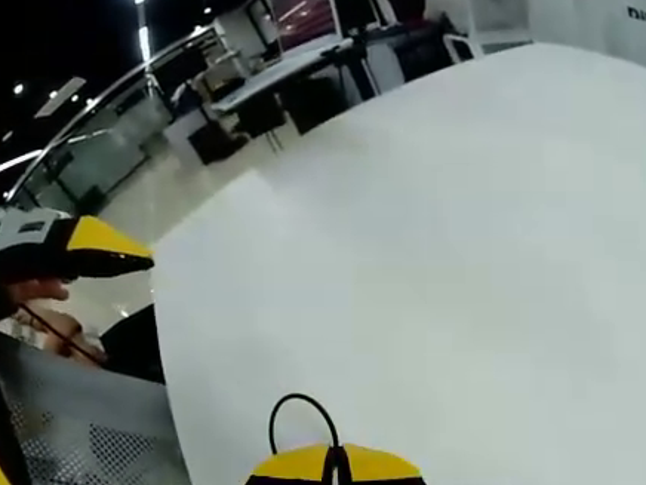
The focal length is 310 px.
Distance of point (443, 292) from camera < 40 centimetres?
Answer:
yes
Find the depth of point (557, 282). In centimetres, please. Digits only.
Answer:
14.7
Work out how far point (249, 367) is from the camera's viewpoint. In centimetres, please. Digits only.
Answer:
19.2
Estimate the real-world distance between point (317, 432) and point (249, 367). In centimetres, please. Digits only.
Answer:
7.1
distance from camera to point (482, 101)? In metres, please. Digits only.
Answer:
0.372
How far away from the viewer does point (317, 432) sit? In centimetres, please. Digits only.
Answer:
14.2
